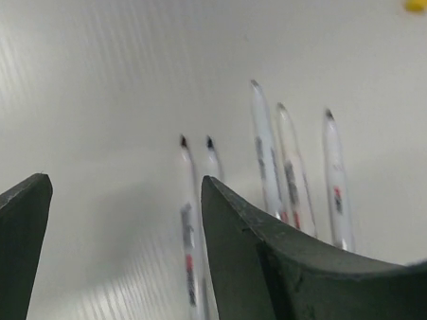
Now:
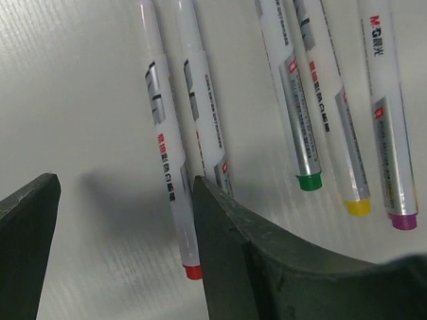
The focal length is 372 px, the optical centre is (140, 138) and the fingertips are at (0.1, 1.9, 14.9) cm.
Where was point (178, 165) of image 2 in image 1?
[200, 278]
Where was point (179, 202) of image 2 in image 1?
[198, 305]
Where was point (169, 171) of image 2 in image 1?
[192, 282]
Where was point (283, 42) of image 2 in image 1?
[278, 198]
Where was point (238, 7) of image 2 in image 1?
[248, 170]
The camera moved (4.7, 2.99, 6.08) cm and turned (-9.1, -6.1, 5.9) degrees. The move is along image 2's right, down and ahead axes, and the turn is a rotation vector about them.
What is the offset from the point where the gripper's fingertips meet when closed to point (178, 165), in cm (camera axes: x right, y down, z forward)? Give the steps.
Match in image 1: (200, 278)
Lens distortion: small
Corrected for the turn = (200, 278) rotated by (9.1, 6.1, -5.9) degrees = (249, 208)
Disparity in x = 249 - 178 = 71 px
Pixels from centre = 249 - 140 = 109 px
Depth = (focal length × move right - pixels from centre × move ahead) / disparity = (372 × 4.7 - 109 × 6.08) / 71 = (1748.4 - 662.72) / 71 = 1085.68 / 71 = 15.3 cm
Right of the camera = (x - centre x) × depth / focal length = (178 - 140) × 15.3 / 372 = 1.6 cm
Down from the camera = (y - centre y) × depth / focal length = (165 - 138) × 15.3 / 372 = 1.1 cm
From the fingertips = (right, down, depth) - fingertips = (1.6, 1.1, 15.3) - (0.1, 1.9, 14.9) = (1.5, -0.8, 0.4) cm
Would closing now pinch that exact spot? maybe
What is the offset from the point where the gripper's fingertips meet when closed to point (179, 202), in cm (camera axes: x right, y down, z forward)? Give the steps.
Match in image 1: (198, 305)
Lens distortion: small
Corrected for the turn = (198, 305) rotated by (9.1, 6.1, -5.9) degrees = (249, 233)
Disparity in x = 249 - 179 = 70 px
Pixels from centre = 249 - 140 = 109 px
Depth = (focal length × move right - pixels from centre × move ahead) / disparity = (372 × 4.7 - 109 × 6.08) / 70 = (1748.4 - 662.72) / 70 = 1085.68 / 70 = 15.5 cm
Right of the camera = (x - centre x) × depth / focal length = (179 - 140) × 15.5 / 372 = 1.6 cm
Down from the camera = (y - centre y) × depth / focal length = (202 - 138) × 15.5 / 372 = 2.7 cm
From the fingertips = (right, down, depth) - fingertips = (1.6, 2.7, 15.5) - (0.1, 1.9, 14.9) = (1.5, 0.8, 0.6) cm
Would closing now pinch that exact spot? maybe
